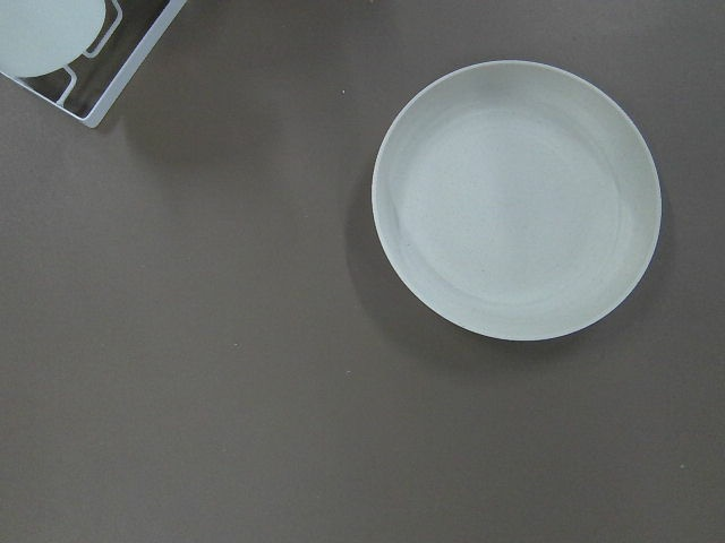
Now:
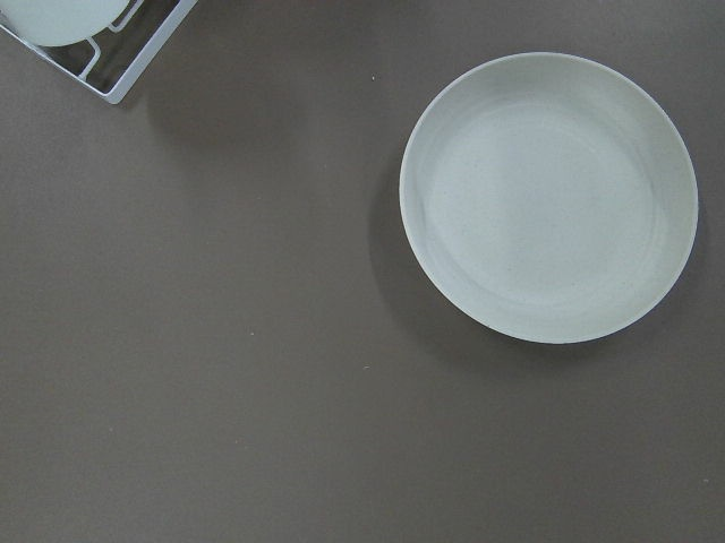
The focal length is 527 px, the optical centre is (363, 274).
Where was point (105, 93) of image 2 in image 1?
[83, 117]
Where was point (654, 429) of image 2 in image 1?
[629, 419]
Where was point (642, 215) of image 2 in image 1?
[609, 213]
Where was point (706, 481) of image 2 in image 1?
[681, 467]
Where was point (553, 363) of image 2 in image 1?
[529, 360]
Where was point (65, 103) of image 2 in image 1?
[44, 129]
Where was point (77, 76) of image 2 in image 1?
[55, 102]
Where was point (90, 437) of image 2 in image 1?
[82, 452]
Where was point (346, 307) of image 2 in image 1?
[326, 314]
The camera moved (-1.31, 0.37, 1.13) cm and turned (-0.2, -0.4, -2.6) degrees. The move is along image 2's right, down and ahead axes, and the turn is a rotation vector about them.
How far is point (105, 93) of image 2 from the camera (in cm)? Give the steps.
In image 1: (83, 117)
Lens distortion: small
Corrected for the turn = (83, 117) rotated by (0.2, 0.4, 2.6) degrees = (95, 103)
Parallax in x = 95 - 105 = -10 px
Pixels from centre = 95 - 363 = -268 px
Depth = (focal length × move right - pixels from centre × move ahead) / parallax = (527 × (-1.31) - (-268) × 1.13) / (-10) = (-690.37 - (-302.84)) / (-10) = -387.53 / (-10) = 38.8 cm
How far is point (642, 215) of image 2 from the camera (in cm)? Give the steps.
In image 1: (609, 213)
Lens distortion: small
Corrected for the turn = (609, 213) rotated by (0.2, 0.4, 2.6) degrees = (616, 222)
Parallax in x = 616 - 642 = -26 px
Pixels from centre = 616 - 363 = 253 px
Depth = (focal length × move right - pixels from centre × move ahead) / parallax = (527 × (-1.31) - 253 × 1.13) / (-26) = (-690.37 - 285.89) / (-26) = -976.26 / (-26) = 37.5 cm
